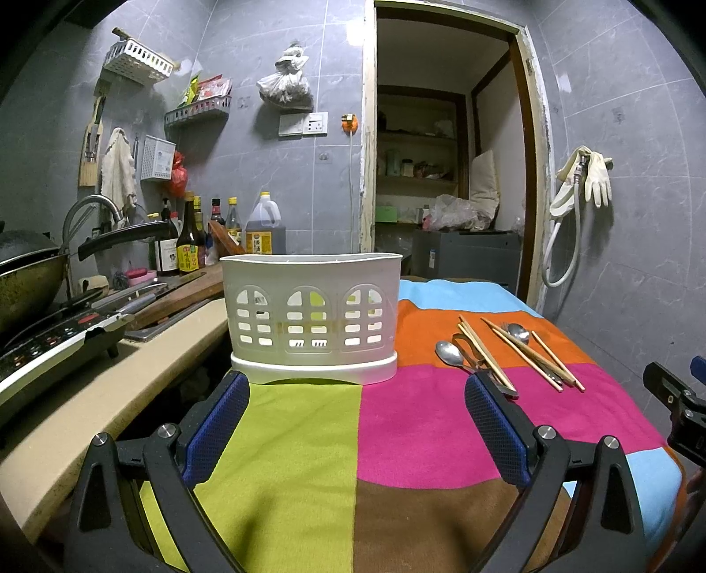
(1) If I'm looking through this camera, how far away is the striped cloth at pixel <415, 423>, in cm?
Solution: 21.1 cm.
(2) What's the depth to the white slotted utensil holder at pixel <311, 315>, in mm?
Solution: 246 mm.
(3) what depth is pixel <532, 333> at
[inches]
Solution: 15.0 in.
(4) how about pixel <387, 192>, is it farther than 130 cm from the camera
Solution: Yep.
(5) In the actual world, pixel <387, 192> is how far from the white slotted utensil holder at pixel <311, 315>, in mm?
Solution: 2048 mm.
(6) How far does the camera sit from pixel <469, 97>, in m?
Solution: 1.656 m.
